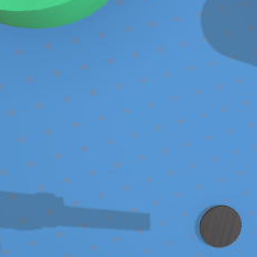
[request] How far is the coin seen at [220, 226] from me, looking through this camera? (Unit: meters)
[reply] 0.160 m
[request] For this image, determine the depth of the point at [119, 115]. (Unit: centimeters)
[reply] 16.2 cm
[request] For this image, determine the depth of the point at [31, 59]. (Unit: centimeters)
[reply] 16.3 cm
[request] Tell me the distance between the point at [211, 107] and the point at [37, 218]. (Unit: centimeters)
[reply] 10.7 cm
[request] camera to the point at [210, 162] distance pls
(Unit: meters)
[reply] 0.161 m
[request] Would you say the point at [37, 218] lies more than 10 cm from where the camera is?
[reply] yes
